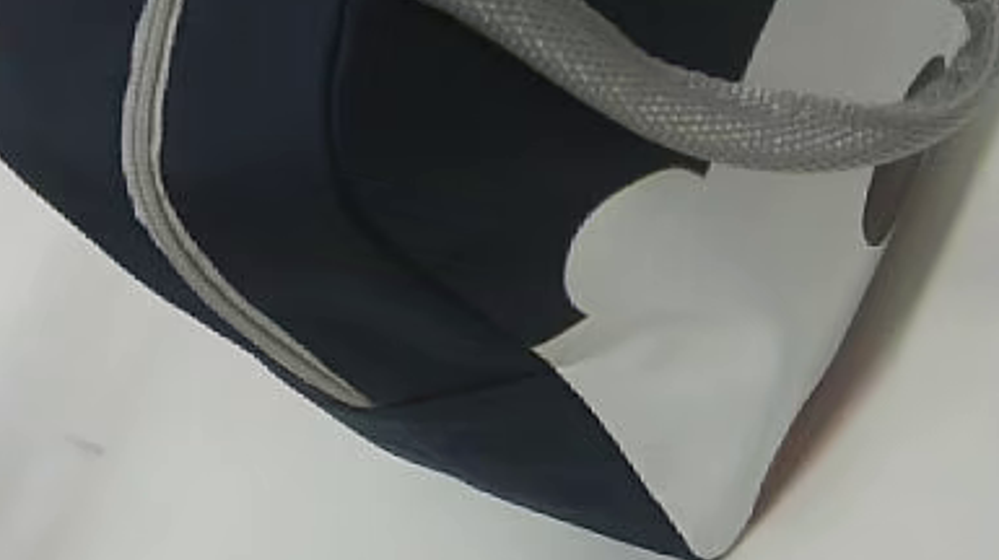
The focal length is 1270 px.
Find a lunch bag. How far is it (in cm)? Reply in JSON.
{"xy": [432, 128], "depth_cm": 24.2}
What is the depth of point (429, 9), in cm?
23.0
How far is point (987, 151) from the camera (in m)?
0.382
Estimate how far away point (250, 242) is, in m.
0.267
